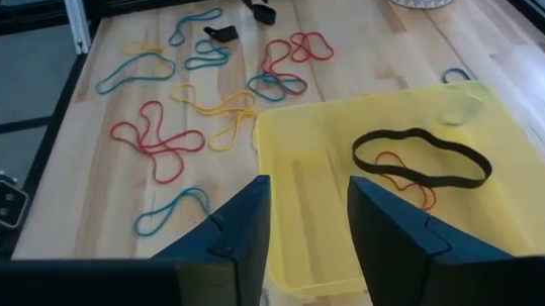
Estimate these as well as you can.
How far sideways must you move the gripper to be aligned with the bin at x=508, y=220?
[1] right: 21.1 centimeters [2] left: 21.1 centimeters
1
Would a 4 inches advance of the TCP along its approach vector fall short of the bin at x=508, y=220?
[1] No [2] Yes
2
